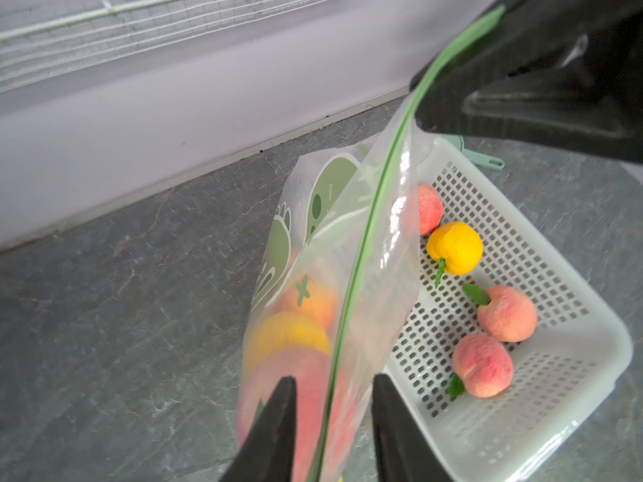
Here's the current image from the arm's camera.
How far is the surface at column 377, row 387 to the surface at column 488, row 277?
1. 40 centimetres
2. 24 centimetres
1.
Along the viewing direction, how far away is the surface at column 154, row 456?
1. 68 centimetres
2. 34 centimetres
2.
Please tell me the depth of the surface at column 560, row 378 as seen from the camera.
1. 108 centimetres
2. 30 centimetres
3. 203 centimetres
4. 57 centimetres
2.
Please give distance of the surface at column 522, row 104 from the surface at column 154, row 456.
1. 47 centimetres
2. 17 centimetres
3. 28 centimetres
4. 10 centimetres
1.
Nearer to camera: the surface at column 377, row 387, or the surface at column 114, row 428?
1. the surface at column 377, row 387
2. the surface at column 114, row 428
1.
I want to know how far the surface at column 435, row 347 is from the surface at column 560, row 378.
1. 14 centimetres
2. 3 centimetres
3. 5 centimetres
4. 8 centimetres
1.
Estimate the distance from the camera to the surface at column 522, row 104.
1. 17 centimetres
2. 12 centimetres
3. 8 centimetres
3.
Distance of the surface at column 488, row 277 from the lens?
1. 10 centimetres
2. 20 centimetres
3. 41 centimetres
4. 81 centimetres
3.
